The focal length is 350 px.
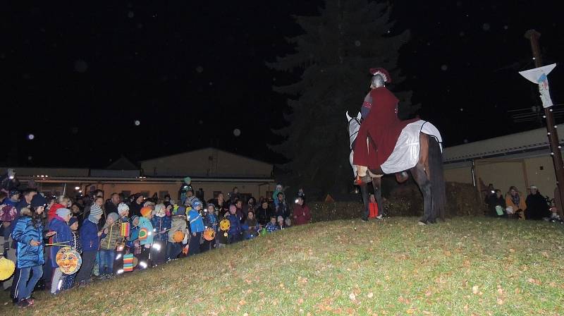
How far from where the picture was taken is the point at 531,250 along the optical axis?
5977mm

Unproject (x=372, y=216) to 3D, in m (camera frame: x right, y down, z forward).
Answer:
(2.89, 1.88, 11.22)

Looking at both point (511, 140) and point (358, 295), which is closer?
point (358, 295)

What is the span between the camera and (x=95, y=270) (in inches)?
411

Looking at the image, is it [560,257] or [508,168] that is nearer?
[560,257]

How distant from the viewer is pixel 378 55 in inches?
899

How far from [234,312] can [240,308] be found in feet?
0.35

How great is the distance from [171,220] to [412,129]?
7.68m

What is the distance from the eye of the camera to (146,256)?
1088 centimetres

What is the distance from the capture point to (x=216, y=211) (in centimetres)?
1362

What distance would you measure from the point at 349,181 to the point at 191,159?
80.9 feet

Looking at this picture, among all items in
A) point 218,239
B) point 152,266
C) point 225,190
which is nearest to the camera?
point 152,266

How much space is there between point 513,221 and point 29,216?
11.6 meters

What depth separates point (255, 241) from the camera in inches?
376

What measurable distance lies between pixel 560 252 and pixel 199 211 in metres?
9.79

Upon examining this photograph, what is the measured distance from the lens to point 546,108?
13.3 metres

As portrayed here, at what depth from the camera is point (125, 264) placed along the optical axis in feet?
34.7

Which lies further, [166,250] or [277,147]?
[277,147]

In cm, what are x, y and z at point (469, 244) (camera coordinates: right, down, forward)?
(336, 155, 630)

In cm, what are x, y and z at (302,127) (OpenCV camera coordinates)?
(134, -204, 2345)

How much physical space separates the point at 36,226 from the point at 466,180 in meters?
22.5

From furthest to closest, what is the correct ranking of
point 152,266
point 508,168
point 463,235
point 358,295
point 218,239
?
point 508,168 → point 218,239 → point 152,266 → point 463,235 → point 358,295

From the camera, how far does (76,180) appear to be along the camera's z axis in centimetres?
2917
